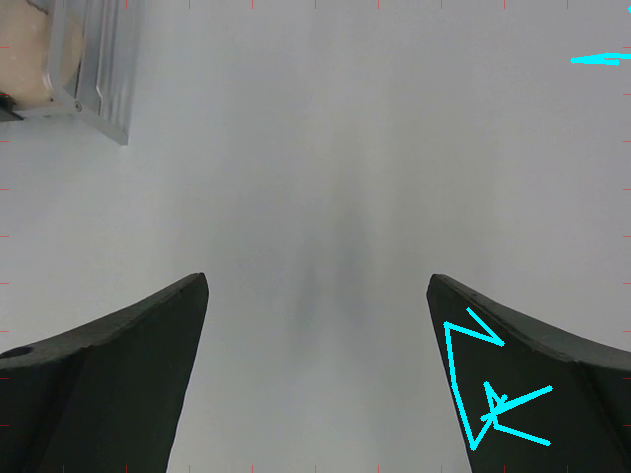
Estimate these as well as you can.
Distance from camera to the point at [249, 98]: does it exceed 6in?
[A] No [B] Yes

B

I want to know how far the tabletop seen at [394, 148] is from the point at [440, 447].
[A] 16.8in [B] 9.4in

B

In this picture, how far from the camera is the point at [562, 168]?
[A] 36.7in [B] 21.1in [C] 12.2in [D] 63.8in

C

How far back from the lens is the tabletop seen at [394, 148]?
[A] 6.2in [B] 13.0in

B

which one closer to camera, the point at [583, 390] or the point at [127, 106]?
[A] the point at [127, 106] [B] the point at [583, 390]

B

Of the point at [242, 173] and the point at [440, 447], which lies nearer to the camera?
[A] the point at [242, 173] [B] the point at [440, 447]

B

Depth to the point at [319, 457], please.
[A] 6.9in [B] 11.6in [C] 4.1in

B

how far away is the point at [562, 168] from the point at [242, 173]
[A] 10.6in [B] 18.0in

A

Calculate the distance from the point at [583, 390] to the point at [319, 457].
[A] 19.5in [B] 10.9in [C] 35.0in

B

